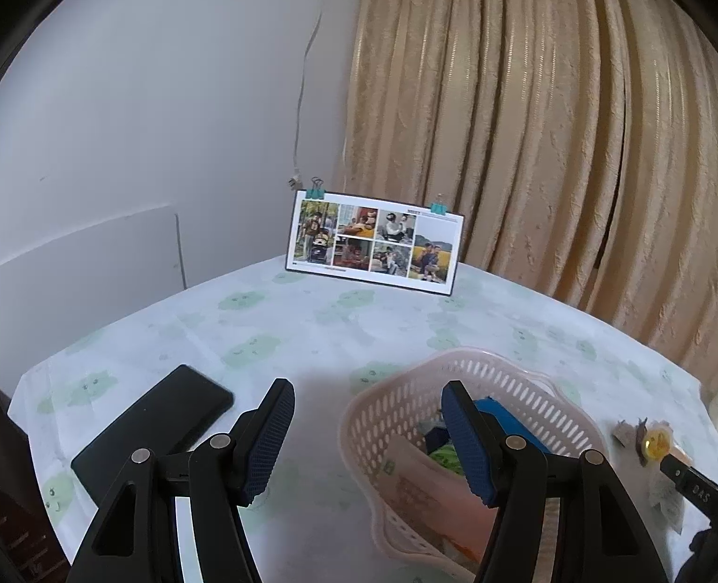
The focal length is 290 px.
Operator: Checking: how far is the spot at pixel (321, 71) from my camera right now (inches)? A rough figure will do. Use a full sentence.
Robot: The z-distance from the camera to the spot at pixel (321, 71) is 35 inches.
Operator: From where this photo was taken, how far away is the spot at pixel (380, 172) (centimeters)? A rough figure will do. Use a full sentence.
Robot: The distance from the camera to the spot at pixel (380, 172) is 109 centimeters.
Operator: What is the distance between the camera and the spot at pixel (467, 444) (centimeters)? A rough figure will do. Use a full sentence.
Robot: The range from the camera to the spot at pixel (467, 444) is 8 centimeters.
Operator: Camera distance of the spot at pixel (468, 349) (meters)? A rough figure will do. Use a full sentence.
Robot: In this image, the depth of the spot at pixel (468, 349) is roughly 0.22 meters.
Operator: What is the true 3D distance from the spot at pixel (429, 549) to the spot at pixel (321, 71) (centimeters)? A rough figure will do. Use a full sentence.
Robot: The distance of the spot at pixel (429, 549) from the spot at pixel (321, 71) is about 127 centimeters.
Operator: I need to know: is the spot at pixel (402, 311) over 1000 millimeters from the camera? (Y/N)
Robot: N
